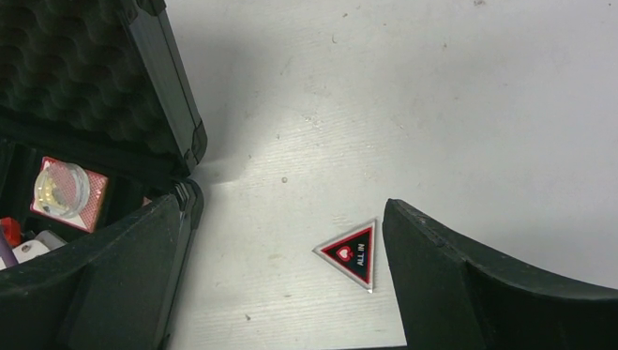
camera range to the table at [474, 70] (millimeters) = 398
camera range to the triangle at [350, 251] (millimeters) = 412
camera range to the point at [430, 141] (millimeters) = 404
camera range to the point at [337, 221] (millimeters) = 420
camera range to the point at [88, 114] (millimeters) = 388
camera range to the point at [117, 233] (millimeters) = 103
